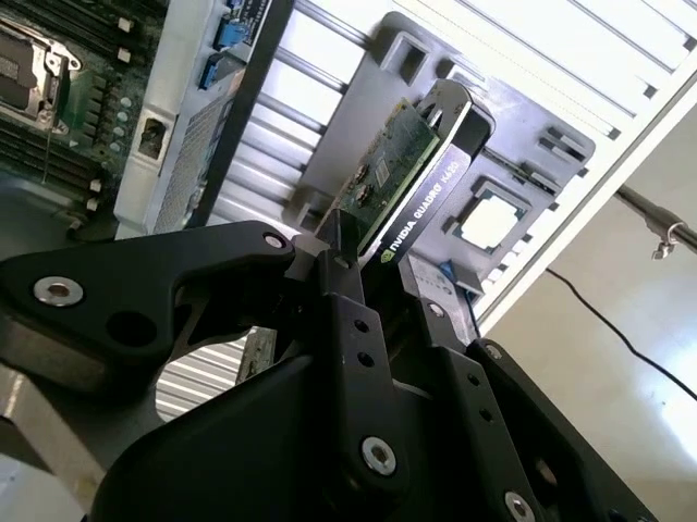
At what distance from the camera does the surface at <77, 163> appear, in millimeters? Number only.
369
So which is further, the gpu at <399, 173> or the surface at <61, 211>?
surface at <61, 211>
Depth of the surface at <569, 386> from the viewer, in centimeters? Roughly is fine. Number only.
174
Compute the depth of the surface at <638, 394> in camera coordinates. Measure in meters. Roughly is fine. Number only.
1.77
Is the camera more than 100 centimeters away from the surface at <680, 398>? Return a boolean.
True
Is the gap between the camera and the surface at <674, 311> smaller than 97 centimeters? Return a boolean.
False
